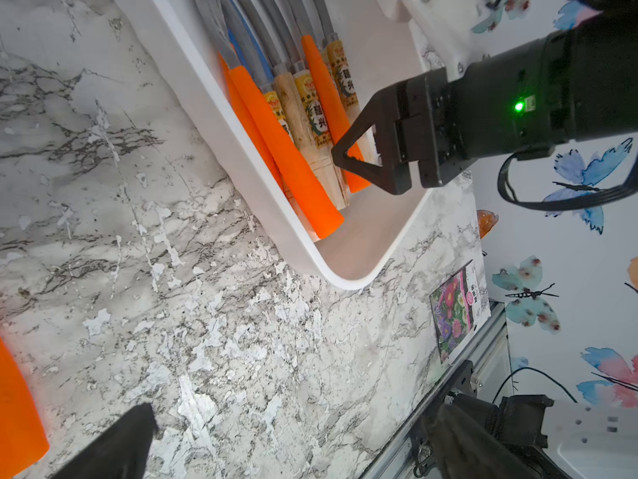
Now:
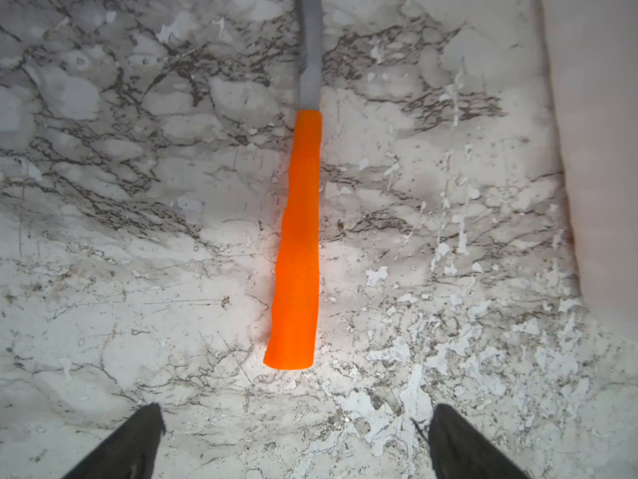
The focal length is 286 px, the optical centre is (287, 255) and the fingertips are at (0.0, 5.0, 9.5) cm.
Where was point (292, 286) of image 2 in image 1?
out of view
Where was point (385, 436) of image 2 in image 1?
[182, 456]
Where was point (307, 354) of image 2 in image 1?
[35, 445]
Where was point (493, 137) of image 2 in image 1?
[160, 162]
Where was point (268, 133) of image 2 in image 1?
out of view
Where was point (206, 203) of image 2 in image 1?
out of view
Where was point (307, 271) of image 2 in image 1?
out of view
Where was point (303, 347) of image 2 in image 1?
[24, 443]
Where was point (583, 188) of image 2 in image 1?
[238, 185]
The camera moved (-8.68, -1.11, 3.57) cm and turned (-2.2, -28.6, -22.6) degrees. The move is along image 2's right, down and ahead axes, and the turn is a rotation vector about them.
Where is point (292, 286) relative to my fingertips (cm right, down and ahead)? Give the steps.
Match in image 1: out of view, so can't triangulate
Estimated depth ~ 17.0 cm
Right of the camera = (x - centre x) * depth / focal length = (292 - 287) * 17.0 / 286 = 0.3 cm
Down from the camera = (y - centre y) * depth / focal length = (286 - 255) * 17.0 / 286 = 1.8 cm
From the fingertips = (right, down, depth) - fingertips = (0.3, 1.8, 17.0) - (0.0, 5.0, 9.5) = (0.3, -3.2, 7.5) cm
Is that point where the fingertips would close? no
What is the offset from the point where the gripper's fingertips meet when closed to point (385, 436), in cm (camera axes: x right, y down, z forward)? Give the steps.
Match in image 1: (182, 456)
Lens distortion: small
Without the rotation = (182, 456) rotated by (2.2, 28.6, 22.6) degrees = (268, 398)
Disparity in x = 268 - 385 = -117 px
Pixels from centre = 268 - 287 = -19 px
Depth = (focal length * move right - pixels from centre * move ahead) / disparity = (286 * (-8.68) - (-19) * 3.57) / (-117) = (-2482.48 - (-67.83)) / (-117) = -2414.65 / (-117) = 20.6 cm
Right of the camera ~ 7.1 cm
Down from the camera ~ 12.2 cm
From the fingertips = (right, down, depth) - fingertips = (7.1, 12.2, 20.6) - (0.0, 5.0, 9.5) = (7.1, 7.2, 11.1) cm
Is that point where the fingertips would close? no
